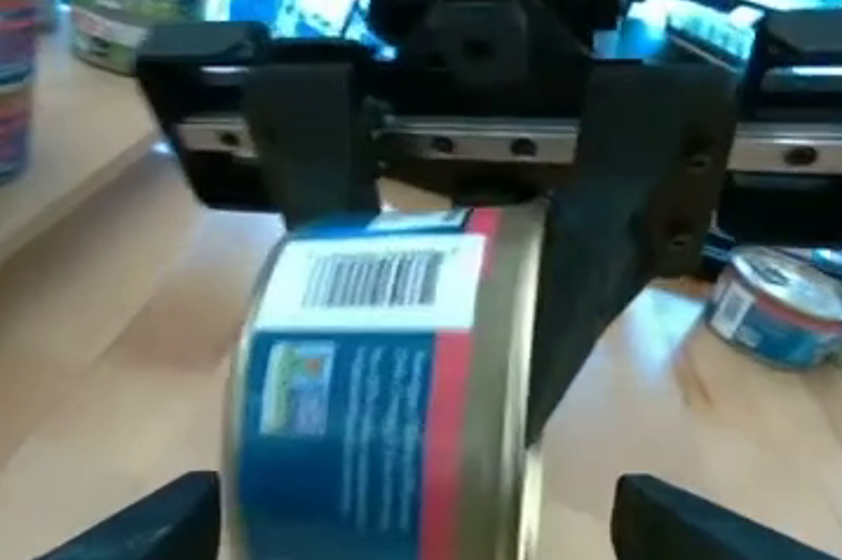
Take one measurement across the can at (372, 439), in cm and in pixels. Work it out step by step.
Physical size ≈ 4.2 cm
Opposite edges: (225, 438), (523, 442)
Size in pixels = √((523 − 225)² + (442 − 438)²) = 298 px
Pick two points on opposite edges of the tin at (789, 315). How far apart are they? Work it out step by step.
Physical size ≈ 7.9 cm
Opposite edges: (720, 276), (836, 342)
Size in pixels = √((836 − 720)² + (342 − 276)²) = 133 px
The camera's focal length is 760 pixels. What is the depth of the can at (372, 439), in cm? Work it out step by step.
Depth = focal length × physical size / size in pixels = 760 × 4.2 / 298 = 10.7 cm
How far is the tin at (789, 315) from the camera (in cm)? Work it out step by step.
Depth = focal length × physical size / size in pixels = 760 × 7.9 / 133 = 45.1 cm
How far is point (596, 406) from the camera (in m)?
0.387
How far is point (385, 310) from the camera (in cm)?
10.8
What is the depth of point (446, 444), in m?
0.099
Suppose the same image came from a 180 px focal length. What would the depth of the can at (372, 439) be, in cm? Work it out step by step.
Depth = focal length × physical size / size in pixels = 180 × 4.2 / 298 = 2.5 cm
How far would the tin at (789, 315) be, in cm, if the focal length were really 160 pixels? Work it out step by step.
Depth = focal length × physical size / size in pixels = 160 × 7.9 / 133 = 9.5 cm
